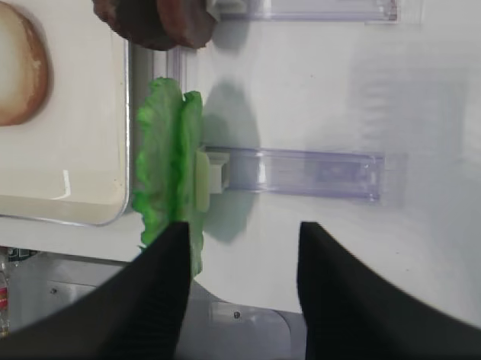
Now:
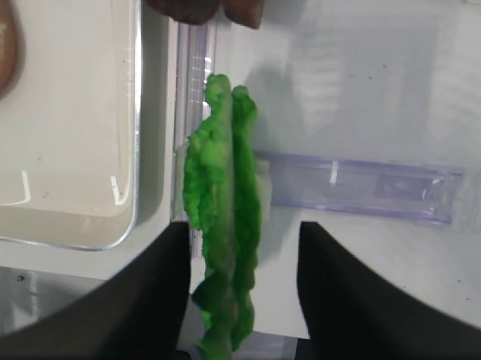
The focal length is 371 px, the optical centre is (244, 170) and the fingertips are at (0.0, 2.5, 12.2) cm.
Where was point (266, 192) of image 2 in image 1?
[215, 176]
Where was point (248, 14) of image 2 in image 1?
[182, 37]
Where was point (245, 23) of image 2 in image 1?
[186, 45]
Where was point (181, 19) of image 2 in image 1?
[148, 46]
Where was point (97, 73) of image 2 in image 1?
[102, 93]
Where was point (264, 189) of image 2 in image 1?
[213, 173]
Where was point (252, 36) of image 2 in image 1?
[212, 59]
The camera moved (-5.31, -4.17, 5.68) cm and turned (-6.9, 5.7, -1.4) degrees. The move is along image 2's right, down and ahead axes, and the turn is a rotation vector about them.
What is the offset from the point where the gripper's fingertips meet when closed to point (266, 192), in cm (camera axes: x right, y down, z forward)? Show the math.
In image 1: (215, 176)
Lens distortion: small
With the camera's turn undone = (215, 176) rotated by (6.9, -5.7, 1.4) degrees = (178, 130)
Parallax in x = 178 - 266 = -88 px
Pixels from centre = 178 - 244 = -66 px
Depth = (focal length * move right - pixels from centre * move ahead) / parallax = (371 * (-5.31) - (-66) * 5.68) / (-88) = (-1970.01 - (-374.88)) / (-88) = -1595.13 / (-88) = 18.1 cm
Right of the camera = (x - centre x) * depth / focal length = (266 - 244) * 18.1 / 371 = 1.1 cm
Down from the camera = (y - centre y) * depth / focal length = (192 - 170) * 18.1 / 371 = 1.1 cm
Offset = (right, down, depth) - fingertips = (1.1, 1.1, 18.1) - (0.0, 2.5, 12.2) = (1.1, -1.4, 5.9) cm
Is that point where the fingertips would close? no
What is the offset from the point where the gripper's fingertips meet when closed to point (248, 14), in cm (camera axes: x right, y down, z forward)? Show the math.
In image 1: (182, 37)
Lens distortion: small
With the camera's turn undone = (182, 37) rotated by (6.9, -5.7, 1.4) degrees = (143, -22)
Parallax in x = 143 - 248 = -105 px
Pixels from centre = 143 - 244 = -101 px
Depth = (focal length * move right - pixels from centre * move ahead) / parallax = (371 * (-5.31) - (-101) * 5.68) / (-105) = (-1970.01 - (-573.68)) / (-105) = -1396.33 / (-105) = 13.3 cm
Right of the camera = (x - centre x) * depth / focal length = (248 - 244) * 13.3 / 371 = 0.1 cm
Down from the camera = (y - centre y) * depth / focal length = (14 - 170) * 13.3 / 371 = -5.6 cm
Offset = (right, down, depth) - fingertips = (0.1, -5.6, 13.3) - (0.0, 2.5, 12.2) = (0.1, -8.1, 1.1) cm
Is that point where the fingertips would close? no
